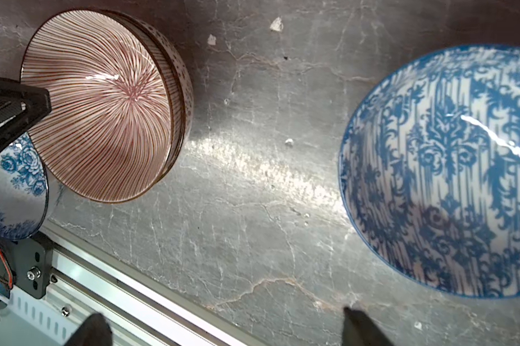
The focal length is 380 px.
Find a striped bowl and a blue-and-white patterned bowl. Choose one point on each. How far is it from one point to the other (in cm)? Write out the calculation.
Striped bowl: at (109, 137), depth ~ 27.6 cm
Blue-and-white patterned bowl: at (491, 149), depth ~ 21.1 cm
Difference across the image ~ 23.2 cm
Depth difference = 27.6 - 21.1 = 6.5 cm
Distance = sqrt(difference across the image**2 + depth difference**2) = sqrt(23.2**2 + 6.5**2) = 24.1 cm
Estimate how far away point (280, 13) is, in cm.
24.8
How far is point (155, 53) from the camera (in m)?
0.222
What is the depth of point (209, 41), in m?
0.272
